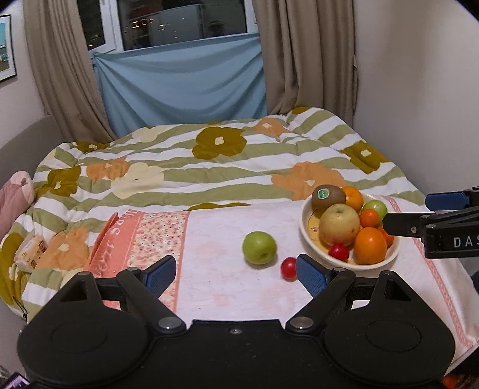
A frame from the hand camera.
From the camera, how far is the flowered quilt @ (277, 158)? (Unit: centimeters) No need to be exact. 89
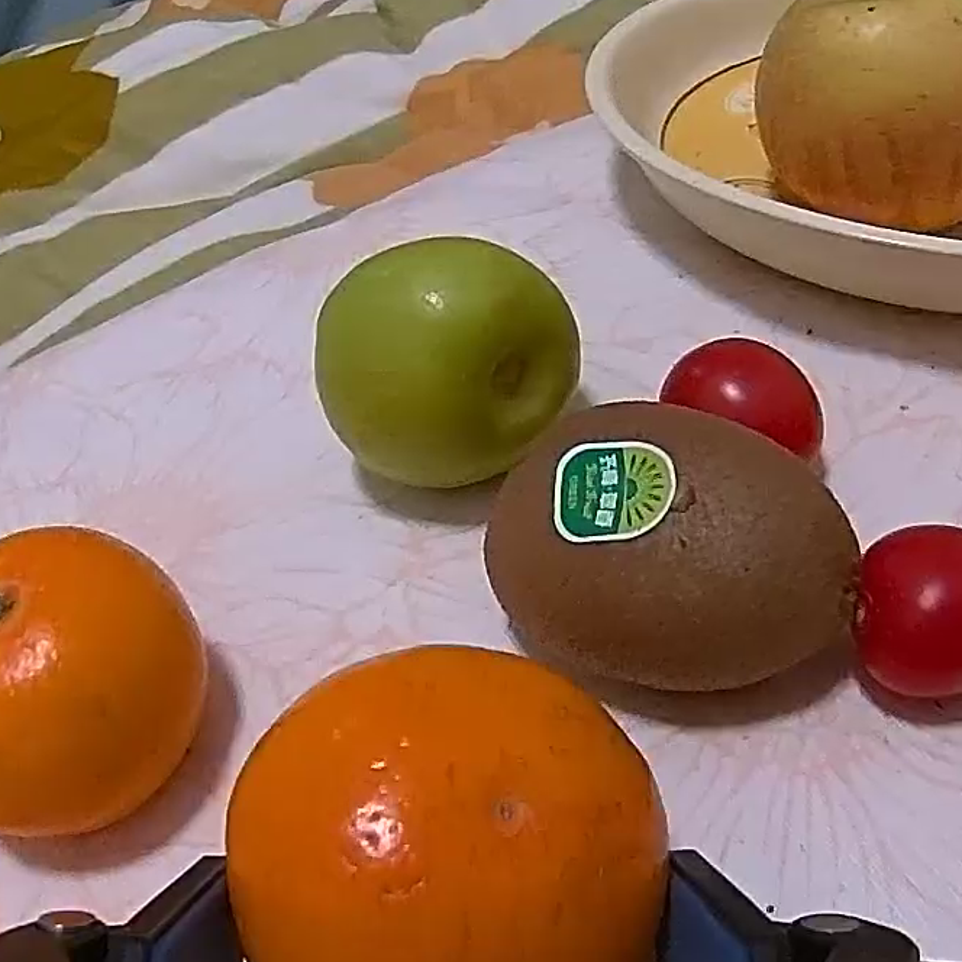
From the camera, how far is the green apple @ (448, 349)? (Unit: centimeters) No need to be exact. 20
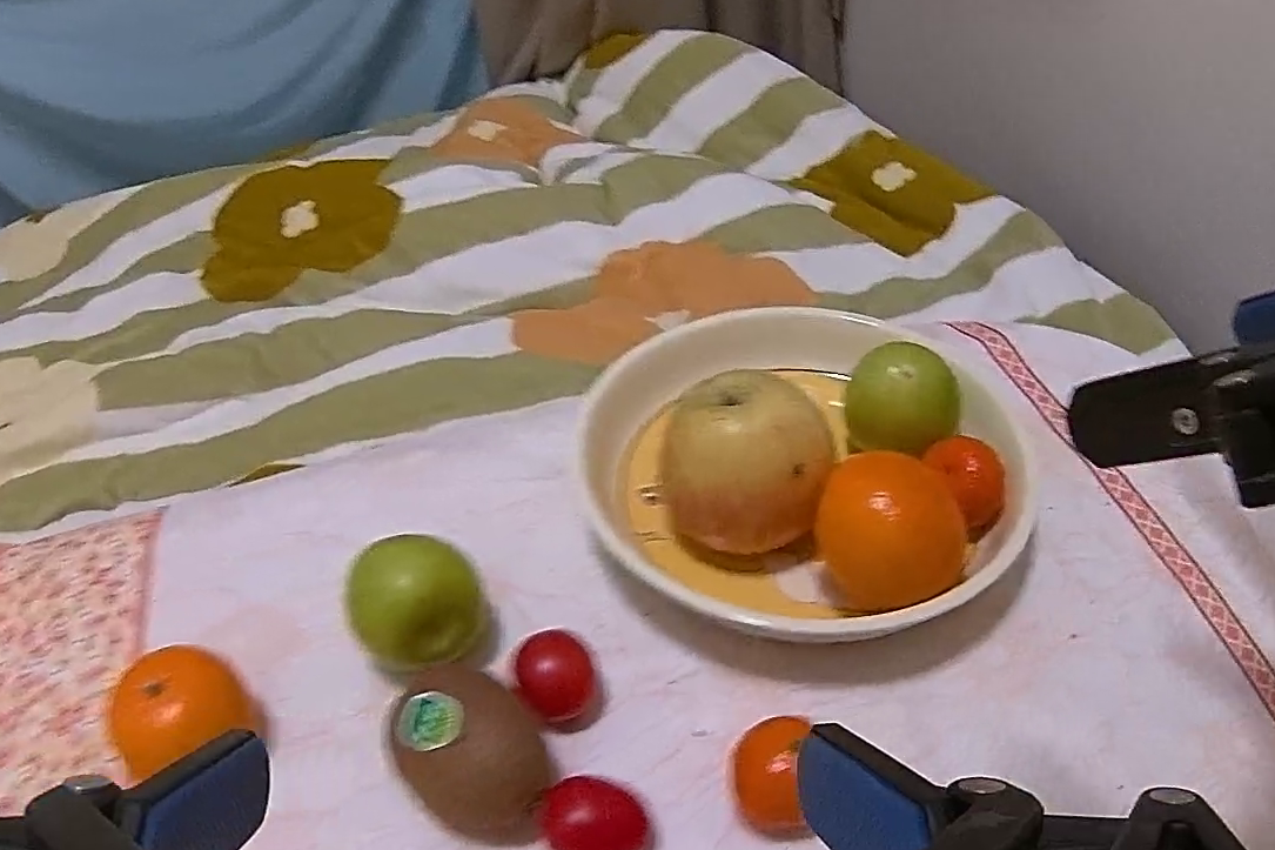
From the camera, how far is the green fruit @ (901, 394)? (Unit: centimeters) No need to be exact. 34
